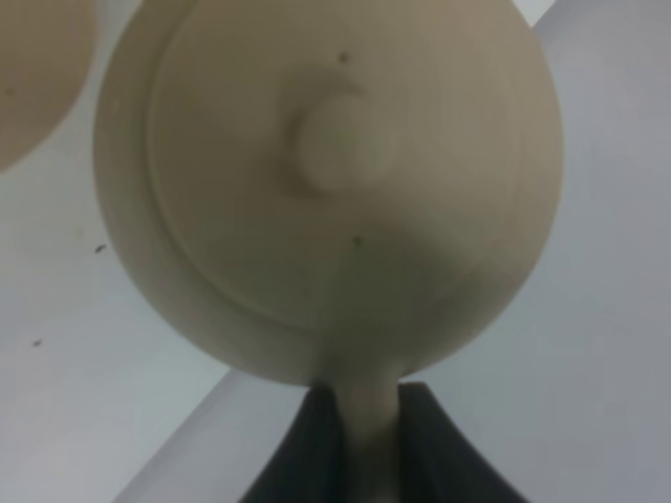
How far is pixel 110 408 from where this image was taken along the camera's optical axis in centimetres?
43.5

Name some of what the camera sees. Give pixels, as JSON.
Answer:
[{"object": "brown teapot", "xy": [326, 189]}]

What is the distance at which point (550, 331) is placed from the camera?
0.508 metres

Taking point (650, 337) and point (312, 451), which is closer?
point (312, 451)

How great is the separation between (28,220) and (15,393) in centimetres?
13.6

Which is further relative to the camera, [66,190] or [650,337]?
[650,337]

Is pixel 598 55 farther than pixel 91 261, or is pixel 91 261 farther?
pixel 598 55

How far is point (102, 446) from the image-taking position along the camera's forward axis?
477 mm

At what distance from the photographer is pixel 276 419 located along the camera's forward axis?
557mm

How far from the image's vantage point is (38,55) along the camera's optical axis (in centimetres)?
19.7

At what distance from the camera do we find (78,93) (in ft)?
0.718

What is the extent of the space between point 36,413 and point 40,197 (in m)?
0.182

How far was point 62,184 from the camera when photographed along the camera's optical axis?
0.247m

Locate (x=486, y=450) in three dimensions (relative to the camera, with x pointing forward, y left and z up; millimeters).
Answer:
(525, -122, -161)

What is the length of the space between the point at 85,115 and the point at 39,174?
0.029 meters

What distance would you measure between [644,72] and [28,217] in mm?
437

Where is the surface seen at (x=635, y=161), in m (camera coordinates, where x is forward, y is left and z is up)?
(0.484, -0.224, 0.068)

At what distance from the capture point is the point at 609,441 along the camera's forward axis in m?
0.491
